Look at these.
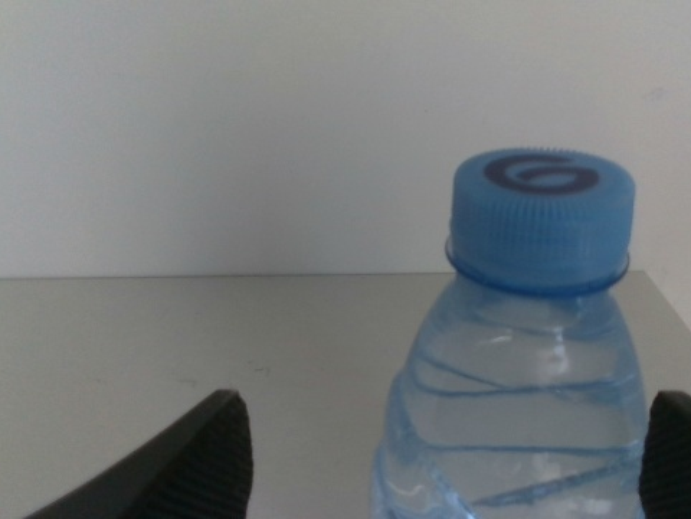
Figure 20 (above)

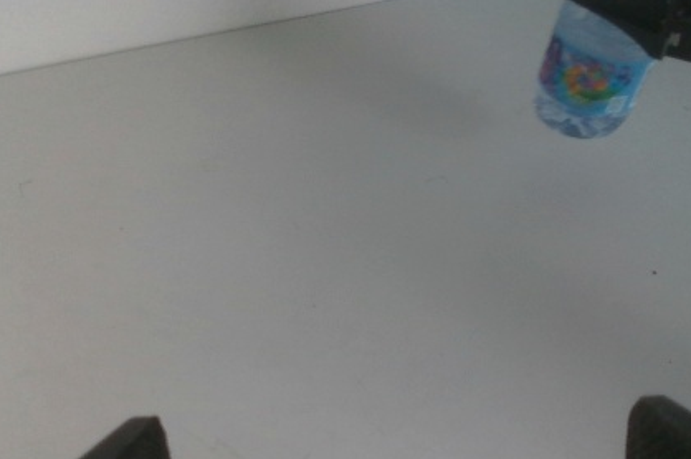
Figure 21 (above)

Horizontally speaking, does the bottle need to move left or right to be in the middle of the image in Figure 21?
left

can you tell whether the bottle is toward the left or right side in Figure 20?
right

